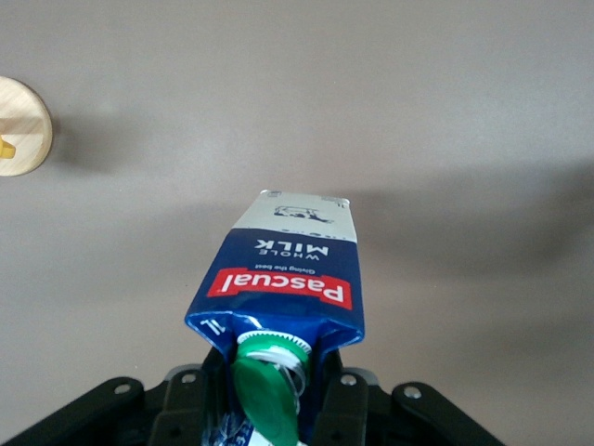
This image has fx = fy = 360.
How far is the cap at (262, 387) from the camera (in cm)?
12.9
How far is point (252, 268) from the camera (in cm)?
15.2
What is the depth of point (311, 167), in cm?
48.7
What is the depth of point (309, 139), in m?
0.481
